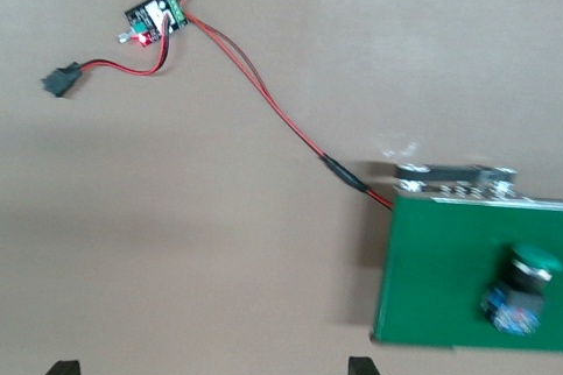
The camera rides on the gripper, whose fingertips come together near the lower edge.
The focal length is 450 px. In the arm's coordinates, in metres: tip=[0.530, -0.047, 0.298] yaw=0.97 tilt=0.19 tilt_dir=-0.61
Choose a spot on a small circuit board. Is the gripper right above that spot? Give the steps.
Small circuit board: at (147, 15)
Where the gripper would land: (236, 174)
Gap right in the image: about -0.078 m
Gap up in the image: about 0.155 m
Image right, in the arm's axes = (cos(yaw), sin(yaw)) = (cos(0.97), sin(0.97)) = (0.565, 0.825)
Image up, in the arm's axes = (-sin(yaw), cos(yaw)) = (-0.825, 0.565)
Move = gap right * image right + gap up * image up = -0.078 * (0.565, 0.825) + 0.155 * (-0.825, 0.565) = (-0.172, 0.023) m
Target = tip + move = (0.530, -0.047) + (-0.172, 0.023) = (0.358, -0.024) m
Distance to move = sqrt((-0.172)^2 + 0.023^2) = 0.174 m
Lined up (within 0.02 m)? 0.174 >= 0.02, so no
